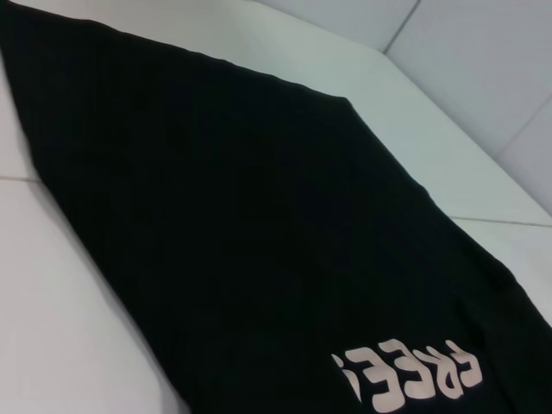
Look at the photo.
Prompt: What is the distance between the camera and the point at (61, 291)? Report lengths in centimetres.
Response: It's roughly 32.0 cm from the lens.

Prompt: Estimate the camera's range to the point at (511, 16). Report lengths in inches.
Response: I'd say 42.9 in.

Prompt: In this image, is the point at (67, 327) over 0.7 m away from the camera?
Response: No

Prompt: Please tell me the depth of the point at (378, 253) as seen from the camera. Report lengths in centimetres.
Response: It's roughly 54.3 cm from the lens.

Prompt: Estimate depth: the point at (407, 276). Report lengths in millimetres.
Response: Its depth is about 536 mm.

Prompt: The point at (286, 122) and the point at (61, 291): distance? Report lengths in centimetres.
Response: roughly 41.6 cm

